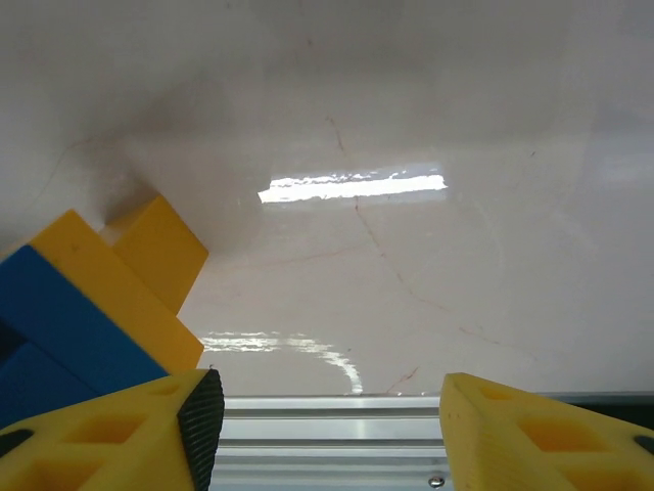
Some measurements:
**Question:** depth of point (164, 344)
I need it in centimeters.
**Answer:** Relative to the camera, point (164, 344) sits at a depth of 13.3 centimeters.

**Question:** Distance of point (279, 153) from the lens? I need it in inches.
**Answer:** Looking through the camera, point (279, 153) is about 5.7 inches away.

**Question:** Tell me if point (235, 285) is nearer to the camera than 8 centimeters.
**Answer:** no

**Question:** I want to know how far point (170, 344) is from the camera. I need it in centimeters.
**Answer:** The camera is separated from point (170, 344) by 13.5 centimeters.

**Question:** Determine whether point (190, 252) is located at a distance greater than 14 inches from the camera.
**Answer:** no

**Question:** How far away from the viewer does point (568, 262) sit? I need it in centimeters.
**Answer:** The distance between the lens and point (568, 262) is 16.2 centimeters.

